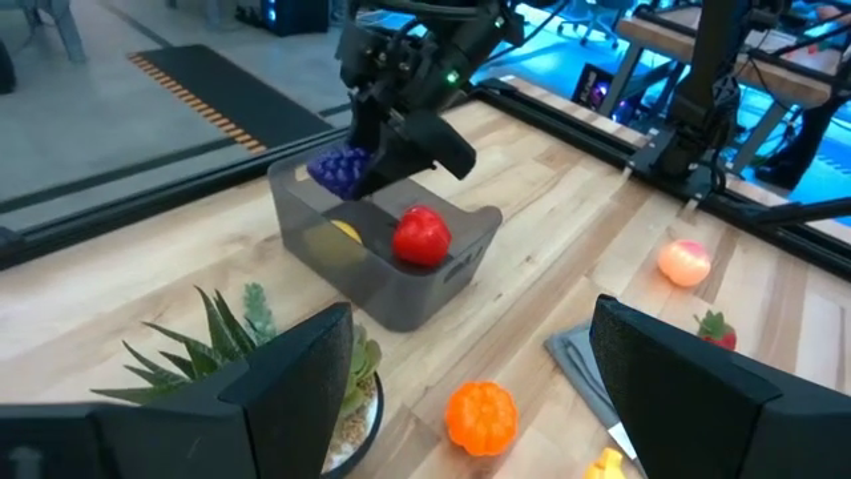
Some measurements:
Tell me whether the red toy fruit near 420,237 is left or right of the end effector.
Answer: left
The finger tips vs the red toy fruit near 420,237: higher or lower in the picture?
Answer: lower
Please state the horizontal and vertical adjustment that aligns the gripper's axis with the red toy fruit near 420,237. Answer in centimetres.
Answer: left: 2.0 cm / down: 8.2 cm
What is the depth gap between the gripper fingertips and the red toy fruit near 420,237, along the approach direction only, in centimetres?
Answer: roughly 29.8 cm
